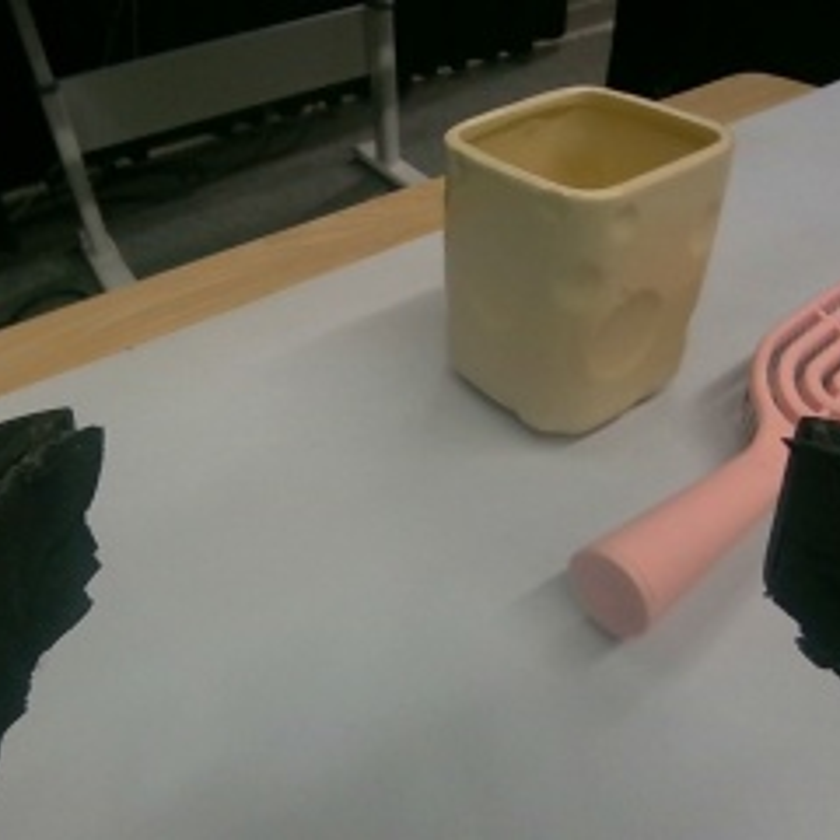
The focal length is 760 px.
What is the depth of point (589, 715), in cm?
22.9
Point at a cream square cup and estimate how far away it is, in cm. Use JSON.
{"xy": [589, 232], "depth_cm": 24.8}
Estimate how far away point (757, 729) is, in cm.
22.1
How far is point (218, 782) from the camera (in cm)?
22.2
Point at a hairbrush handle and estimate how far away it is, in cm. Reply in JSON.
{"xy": [642, 565], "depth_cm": 22.5}
